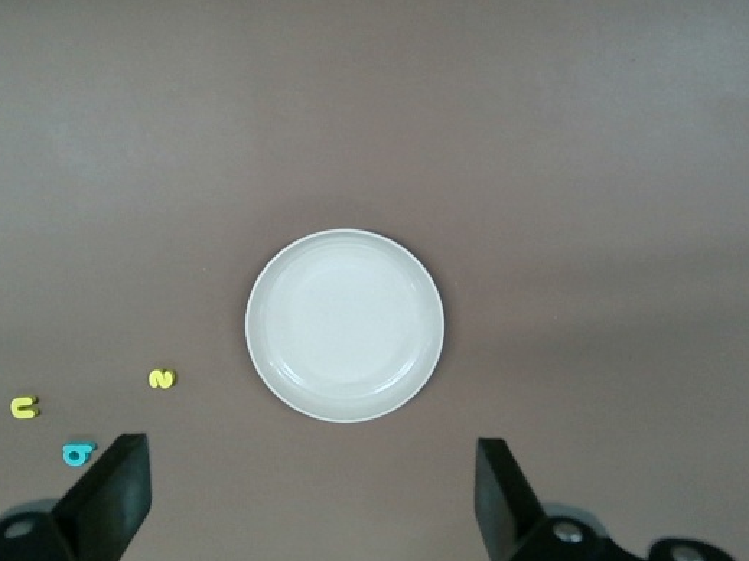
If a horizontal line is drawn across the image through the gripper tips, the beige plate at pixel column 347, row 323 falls above it.
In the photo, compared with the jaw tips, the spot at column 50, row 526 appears lower.
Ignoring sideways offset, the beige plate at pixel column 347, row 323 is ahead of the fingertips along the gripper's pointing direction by 407 mm.
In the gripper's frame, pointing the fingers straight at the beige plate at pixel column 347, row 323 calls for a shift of 7 mm to the right and 66 mm down.
